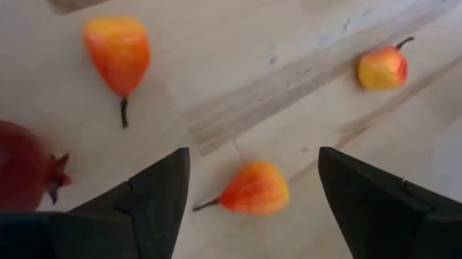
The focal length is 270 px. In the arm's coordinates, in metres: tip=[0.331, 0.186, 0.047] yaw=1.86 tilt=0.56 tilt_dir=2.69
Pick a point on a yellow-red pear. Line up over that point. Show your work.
Yellow-red pear: pixel (383, 67)
Going straight down, the gripper lands at: (215, 148)
Gap right in the picture ≈ 0.106 m
Gap up in the picture ≈ 0.050 m
Picture right, in the arm's axes = (cos(yaw), sin(yaw)) = (cos(1.86), sin(1.86)) = (-0.285, 0.958)
Picture up, in the arm's axes = (-sin(yaw), cos(yaw)) = (-0.958, -0.285)
Move = gap right × picture right + gap up × picture up = 0.106 × (-0.285, 0.958) + 0.050 × (-0.958, -0.285) = (-0.078, 0.087) m
Goal = tip + move = (0.331, 0.186) + (-0.078, 0.087) = (0.253, 0.273) m
Distance to move = √((-0.078)² + 0.087²) = 0.117 m
Lined up before the move (within 0.02 m)? 0.117 ≥ 0.02, so no
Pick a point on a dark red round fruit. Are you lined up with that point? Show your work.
Dark red round fruit: pixel (0, 164)
Going straight down, the gripper lands at: (215, 148)
Gap right in the picture ≈ -0.087 m
Gap up in the picture ≈ 0.001 m
Picture right, in the arm's axes = (cos(yaw), sin(yaw)) = (cos(1.86), sin(1.86)) = (-0.285, 0.958)
Picture up, in the arm's axes = (-sin(yaw), cos(yaw)) = (-0.958, -0.285)
Move = gap right × picture right + gap up × picture up = -0.087 × (-0.285, 0.958) + 0.001 × (-0.958, -0.285) = (0.024, -0.084) m
Goal = tip + move = (0.331, 0.186) + (0.024, -0.084) = (0.355, 0.102) m
Distance to move = √(0.024² + (-0.084)²) = 0.087 m
Lined up (within 0.02 m)? 0.087 ≥ 0.02, so no
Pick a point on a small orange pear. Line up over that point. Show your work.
Small orange pear: pixel (253, 189)
Going straight down, the gripper lands at: (215, 148)
Gap right in the picture ≈ 0.014 m
Gap up in the picture ≈ -0.020 m
Picture right, in the arm's axes = (cos(yaw), sin(yaw)) = (cos(1.86), sin(1.86)) = (-0.285, 0.958)
Picture up, in the arm's axes = (-sin(yaw), cos(yaw)) = (-0.958, -0.285)
Move = gap right × picture right + gap up × picture up = 0.014 × (-0.285, 0.958) + (-0.020) × (-0.958, -0.285) = (0.015, 0.019) m
Goal = tip + move = (0.331, 0.186) + (0.015, 0.019) = (0.346, 0.205) m
Distance to move = √(0.015² + 0.019²) = 0.024 m
Lined up before the move (within 0.02 m)? 0.024 ≥ 0.02, so no
